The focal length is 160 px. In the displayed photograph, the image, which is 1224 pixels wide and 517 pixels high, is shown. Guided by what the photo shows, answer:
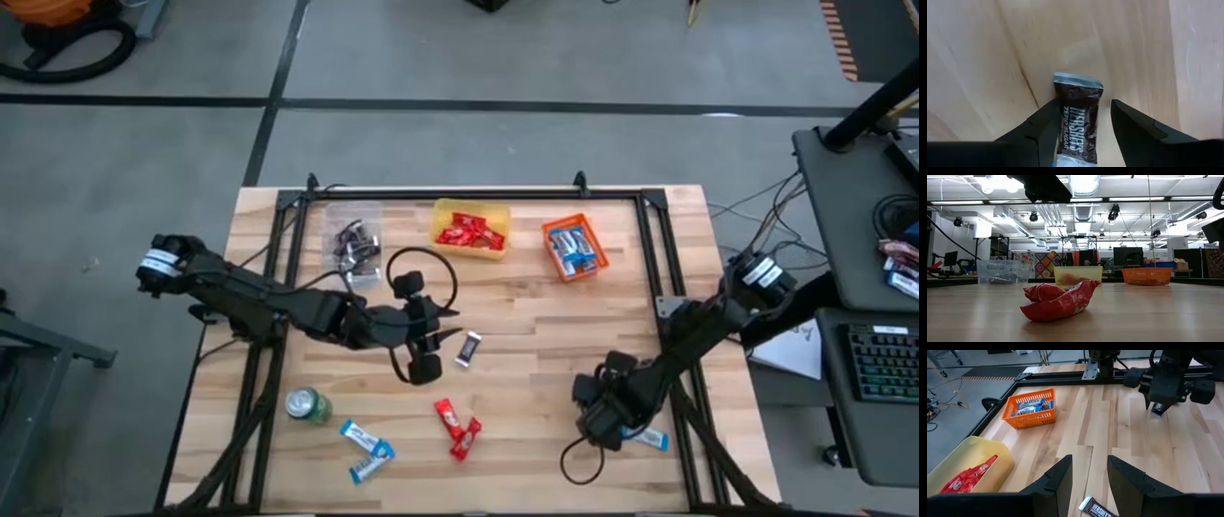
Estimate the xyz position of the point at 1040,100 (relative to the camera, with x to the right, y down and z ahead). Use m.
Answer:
(-0.023, 0.011, 0.105)

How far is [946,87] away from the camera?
96 mm

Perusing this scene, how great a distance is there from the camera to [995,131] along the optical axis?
0.364 ft

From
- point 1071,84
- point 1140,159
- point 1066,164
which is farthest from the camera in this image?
point 1066,164

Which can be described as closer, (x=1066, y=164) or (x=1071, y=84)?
(x=1071, y=84)

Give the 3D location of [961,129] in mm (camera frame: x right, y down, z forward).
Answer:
(-77, 30, 108)

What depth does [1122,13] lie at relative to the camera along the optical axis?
0.293 ft

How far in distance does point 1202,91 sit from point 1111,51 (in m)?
0.074

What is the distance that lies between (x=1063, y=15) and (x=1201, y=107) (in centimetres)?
11.8

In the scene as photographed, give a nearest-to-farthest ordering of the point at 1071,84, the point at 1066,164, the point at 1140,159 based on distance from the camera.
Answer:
the point at 1140,159
the point at 1071,84
the point at 1066,164

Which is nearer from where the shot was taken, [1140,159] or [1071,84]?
[1140,159]

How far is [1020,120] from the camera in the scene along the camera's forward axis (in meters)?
0.109

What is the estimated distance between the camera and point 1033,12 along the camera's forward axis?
85 millimetres

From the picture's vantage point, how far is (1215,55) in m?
0.105

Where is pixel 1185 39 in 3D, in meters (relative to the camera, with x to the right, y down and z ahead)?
(0.067, -0.027, 0.099)

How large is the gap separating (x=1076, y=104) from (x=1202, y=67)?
0.087m

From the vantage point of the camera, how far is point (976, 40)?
0.088 meters

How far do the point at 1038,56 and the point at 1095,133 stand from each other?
0.200 ft

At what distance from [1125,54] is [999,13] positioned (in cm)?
7.4

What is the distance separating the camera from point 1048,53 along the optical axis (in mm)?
94

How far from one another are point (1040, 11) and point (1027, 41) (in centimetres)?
1.8

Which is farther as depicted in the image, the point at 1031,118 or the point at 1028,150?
the point at 1031,118

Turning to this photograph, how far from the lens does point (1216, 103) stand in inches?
4.69
